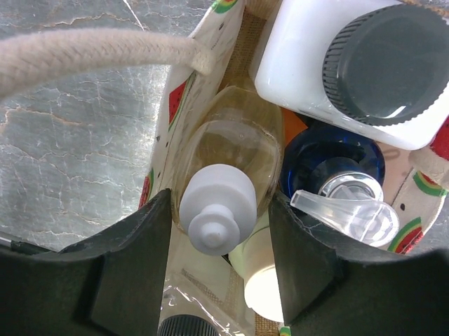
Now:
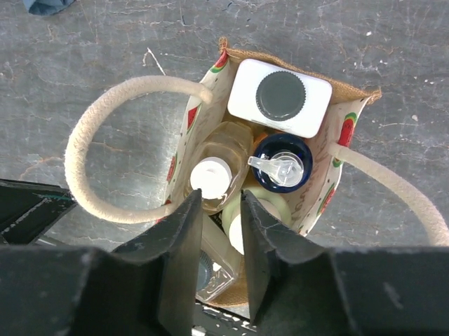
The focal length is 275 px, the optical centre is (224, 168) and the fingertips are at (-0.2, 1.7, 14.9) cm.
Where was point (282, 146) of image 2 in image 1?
[340, 152]
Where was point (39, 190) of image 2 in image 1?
out of view
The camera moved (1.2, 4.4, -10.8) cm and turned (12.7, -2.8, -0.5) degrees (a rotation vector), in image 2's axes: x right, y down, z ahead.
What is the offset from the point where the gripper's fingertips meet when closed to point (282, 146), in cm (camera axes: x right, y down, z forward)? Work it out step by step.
Match in image 1: (340, 152)
Lens distortion: small
Corrected for the turn = (340, 152) rotated by (-12.7, 2.8, 0.5) degrees = (358, 215)
Parallax in x = 358 - 282 = 76 px
Pixels from centre = 358 - 224 = 134 px
Depth = (focal length * move right - pixels from centre * move ahead) / parallax = (275 * 1.2 - 134 * (-10.8)) / 76 = (330 - (-1447.2)) / 76 = 1777.2 / 76 = 23.4 cm
Right of the camera = (x - centre x) * depth / focal length = (282 - 224) * 23.4 / 275 = 4.9 cm
Down from the camera = (y - centre y) * depth / focal length = (146 - 168) * 23.4 / 275 = -1.9 cm
Offset = (right, down, depth) - fingertips = (4.9, -1.9, 23.4) - (-0.2, 1.7, 14.9) = (5.1, -3.6, 8.5) cm
Between the fingers? no
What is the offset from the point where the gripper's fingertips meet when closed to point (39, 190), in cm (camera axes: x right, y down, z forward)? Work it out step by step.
Match in image 1: out of view, so can't triangulate
Depth by eye ~ 24.9 cm
Right of the camera ~ -17.0 cm
Down from the camera ~ 2.0 cm
Offset = (right, down, depth) - fingertips = (-17.0, 2.0, 24.9) - (-0.2, 1.7, 14.9) = (-16.8, 0.3, 10.0) cm
Between the fingers? no
